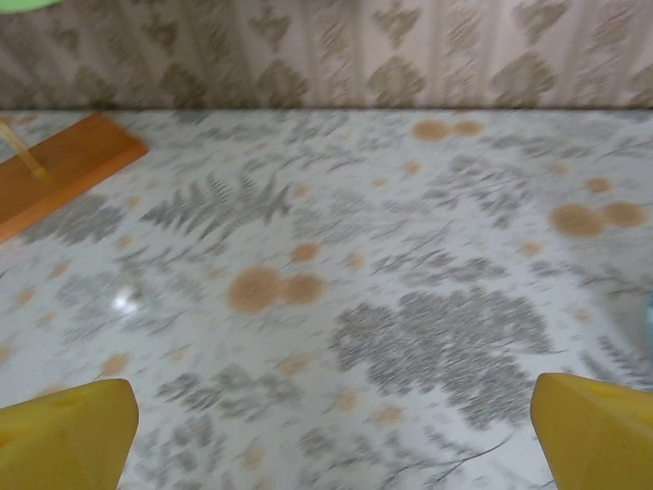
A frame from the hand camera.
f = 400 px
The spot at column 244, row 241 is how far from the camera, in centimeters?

37.3cm.

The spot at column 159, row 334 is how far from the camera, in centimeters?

31.9cm.

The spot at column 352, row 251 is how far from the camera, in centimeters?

35.1cm.

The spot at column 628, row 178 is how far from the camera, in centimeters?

36.8cm.

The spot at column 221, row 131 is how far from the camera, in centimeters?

49.8cm.

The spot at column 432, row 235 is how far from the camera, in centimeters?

35.1cm.

